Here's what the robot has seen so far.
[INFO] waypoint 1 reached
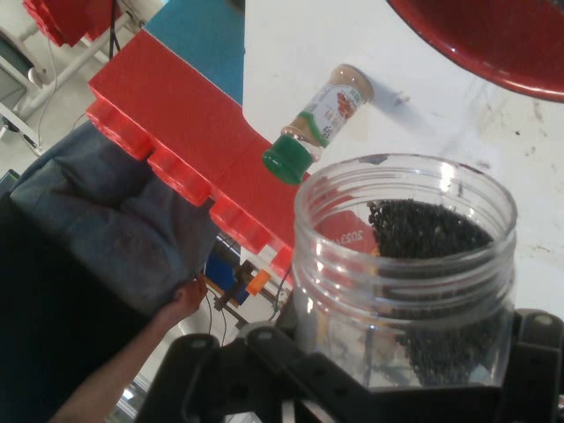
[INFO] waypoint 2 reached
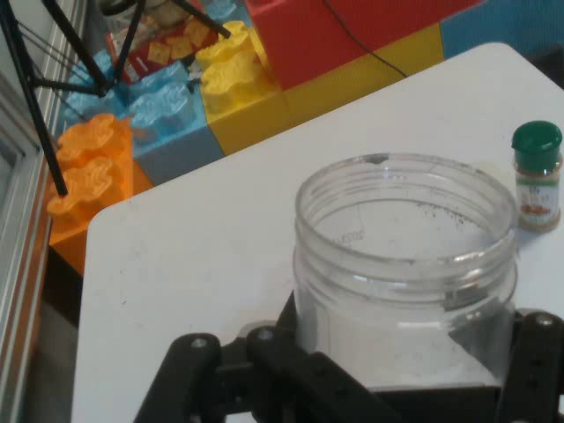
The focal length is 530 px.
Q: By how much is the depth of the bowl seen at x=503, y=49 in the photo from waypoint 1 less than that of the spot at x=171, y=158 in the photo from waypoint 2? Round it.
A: 73 cm.
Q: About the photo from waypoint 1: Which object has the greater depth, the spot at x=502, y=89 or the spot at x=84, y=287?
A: The spot at x=84, y=287.
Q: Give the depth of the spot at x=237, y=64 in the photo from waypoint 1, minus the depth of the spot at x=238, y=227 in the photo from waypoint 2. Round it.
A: 38 cm.
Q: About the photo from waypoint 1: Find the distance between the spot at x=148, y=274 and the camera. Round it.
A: 107 cm.
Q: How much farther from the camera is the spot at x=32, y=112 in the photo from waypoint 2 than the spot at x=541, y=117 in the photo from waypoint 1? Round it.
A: 50 cm.
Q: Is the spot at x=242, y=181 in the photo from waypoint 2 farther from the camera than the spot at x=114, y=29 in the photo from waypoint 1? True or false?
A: False.
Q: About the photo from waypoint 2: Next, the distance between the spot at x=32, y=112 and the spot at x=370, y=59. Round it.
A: 56 cm.
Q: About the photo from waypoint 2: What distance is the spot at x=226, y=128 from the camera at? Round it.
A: 95 cm.
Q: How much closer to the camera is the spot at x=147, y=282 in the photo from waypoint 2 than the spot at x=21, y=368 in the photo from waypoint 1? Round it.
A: 35 cm.
